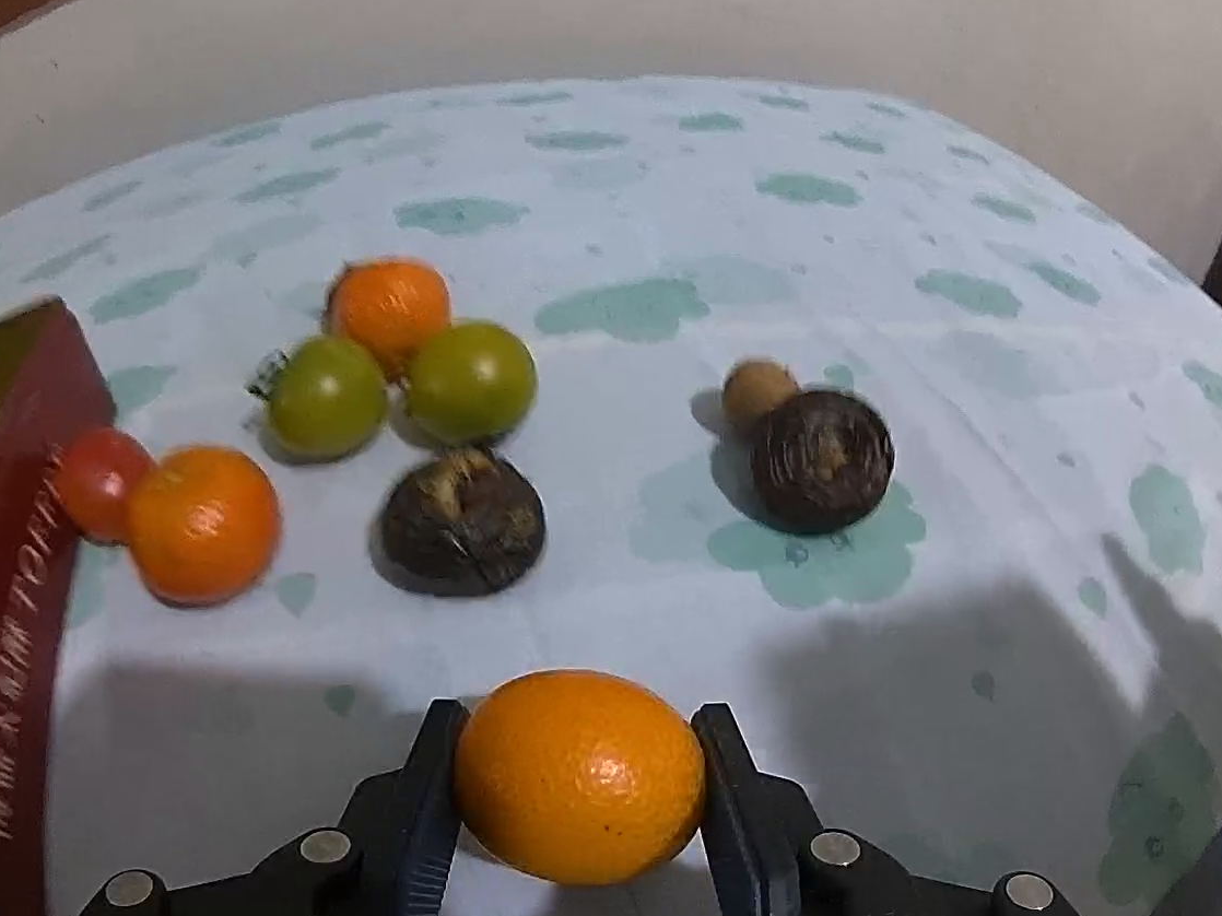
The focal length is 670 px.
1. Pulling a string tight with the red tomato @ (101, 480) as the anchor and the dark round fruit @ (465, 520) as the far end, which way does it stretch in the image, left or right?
Right
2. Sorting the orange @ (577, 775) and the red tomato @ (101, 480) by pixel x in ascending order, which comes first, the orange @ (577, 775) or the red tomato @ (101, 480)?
The red tomato
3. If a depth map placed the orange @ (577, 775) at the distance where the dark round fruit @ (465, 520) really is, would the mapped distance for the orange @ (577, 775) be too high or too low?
Too high
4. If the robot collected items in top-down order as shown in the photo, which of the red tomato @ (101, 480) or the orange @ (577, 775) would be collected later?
The orange
